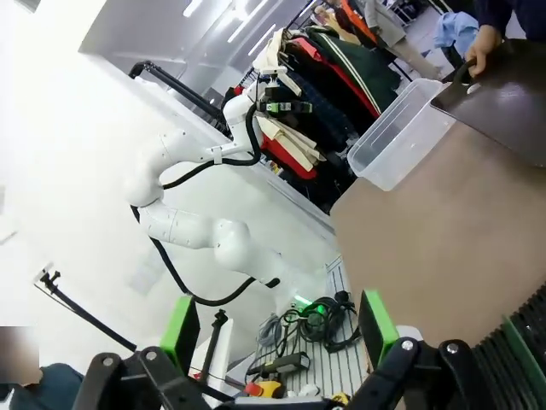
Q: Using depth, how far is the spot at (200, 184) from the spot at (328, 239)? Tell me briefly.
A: Roughly 3 ft in a straight line.
